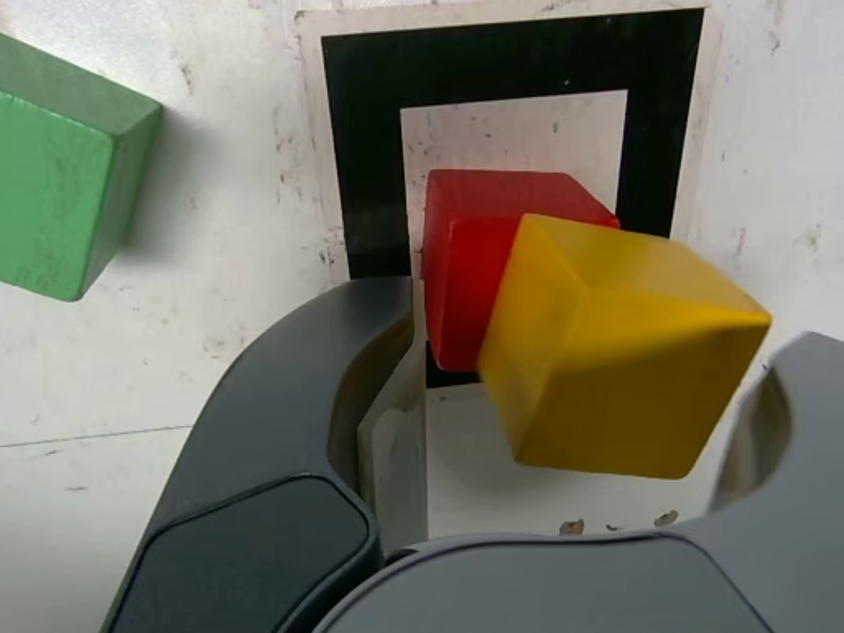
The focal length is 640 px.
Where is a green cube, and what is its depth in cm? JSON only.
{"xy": [17, 152], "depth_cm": 12.6}
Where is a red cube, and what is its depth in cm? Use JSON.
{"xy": [474, 207], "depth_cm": 15.1}
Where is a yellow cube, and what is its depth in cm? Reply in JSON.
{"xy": [621, 347], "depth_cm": 11.9}
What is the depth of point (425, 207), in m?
0.182
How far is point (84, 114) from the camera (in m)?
0.131
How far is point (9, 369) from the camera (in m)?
0.194
